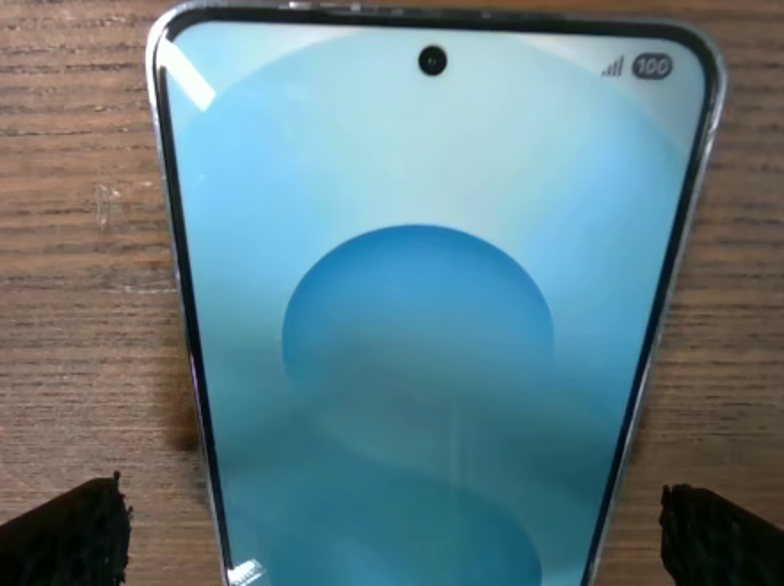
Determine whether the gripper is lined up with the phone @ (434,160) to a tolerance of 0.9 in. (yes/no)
no
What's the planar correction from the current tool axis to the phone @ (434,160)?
right 0.2 in, then up 2.2 in
